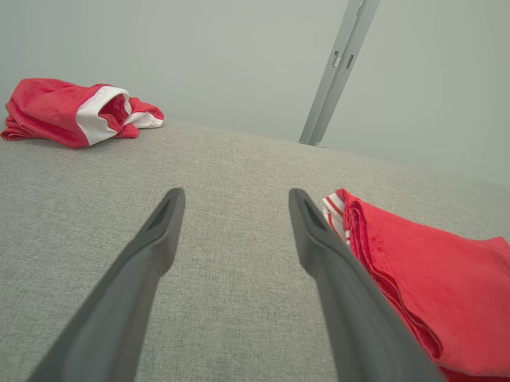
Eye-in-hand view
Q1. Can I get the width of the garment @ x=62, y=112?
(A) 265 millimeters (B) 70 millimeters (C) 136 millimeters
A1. (B) 70 millimeters

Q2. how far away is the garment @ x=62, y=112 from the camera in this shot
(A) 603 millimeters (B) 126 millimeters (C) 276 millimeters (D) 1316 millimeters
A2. (C) 276 millimeters

